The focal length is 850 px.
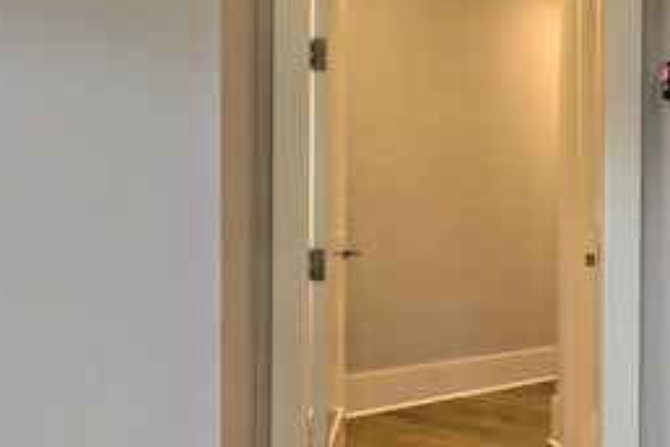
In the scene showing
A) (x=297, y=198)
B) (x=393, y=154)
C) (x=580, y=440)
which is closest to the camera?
(x=297, y=198)

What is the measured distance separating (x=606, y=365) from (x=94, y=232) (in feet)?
3.95

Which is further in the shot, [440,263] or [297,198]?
[440,263]

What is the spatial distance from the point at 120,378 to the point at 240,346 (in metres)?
0.27

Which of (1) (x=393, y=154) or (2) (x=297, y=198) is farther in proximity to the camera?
(1) (x=393, y=154)

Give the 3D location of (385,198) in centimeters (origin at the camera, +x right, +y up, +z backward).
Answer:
(28, 12, -456)

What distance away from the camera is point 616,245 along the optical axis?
2011mm

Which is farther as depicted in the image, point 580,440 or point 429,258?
point 429,258

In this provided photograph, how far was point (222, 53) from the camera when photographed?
1.80m

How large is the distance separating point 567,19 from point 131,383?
2481 mm

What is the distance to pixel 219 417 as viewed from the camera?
174cm

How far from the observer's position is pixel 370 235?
176 inches

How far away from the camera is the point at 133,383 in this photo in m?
1.76

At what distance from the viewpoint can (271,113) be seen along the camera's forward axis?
2.12m

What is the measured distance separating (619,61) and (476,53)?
3.09 m

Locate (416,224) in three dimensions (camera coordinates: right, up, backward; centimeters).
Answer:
(47, -1, -471)

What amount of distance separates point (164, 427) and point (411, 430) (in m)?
2.38

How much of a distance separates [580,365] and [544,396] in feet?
5.24

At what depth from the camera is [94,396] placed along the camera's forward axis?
5.78 ft

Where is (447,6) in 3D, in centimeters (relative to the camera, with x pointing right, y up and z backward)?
(66, 122, -491)

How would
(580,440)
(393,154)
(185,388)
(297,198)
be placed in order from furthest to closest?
(393,154) → (580,440) → (297,198) → (185,388)

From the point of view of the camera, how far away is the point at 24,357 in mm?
1788

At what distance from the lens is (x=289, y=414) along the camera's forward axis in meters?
2.07
